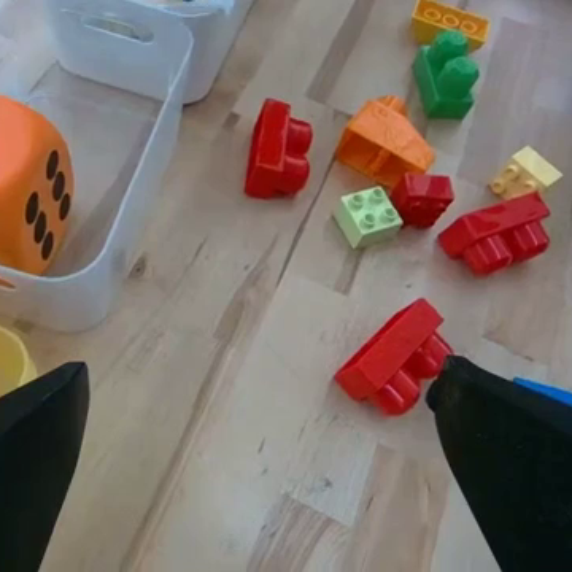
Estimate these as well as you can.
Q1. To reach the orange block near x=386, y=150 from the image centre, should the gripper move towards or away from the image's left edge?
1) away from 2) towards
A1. 1)

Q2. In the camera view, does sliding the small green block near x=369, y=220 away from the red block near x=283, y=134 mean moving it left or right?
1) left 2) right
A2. 2)

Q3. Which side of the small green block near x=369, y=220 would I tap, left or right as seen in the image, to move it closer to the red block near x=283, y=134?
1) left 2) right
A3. 2)

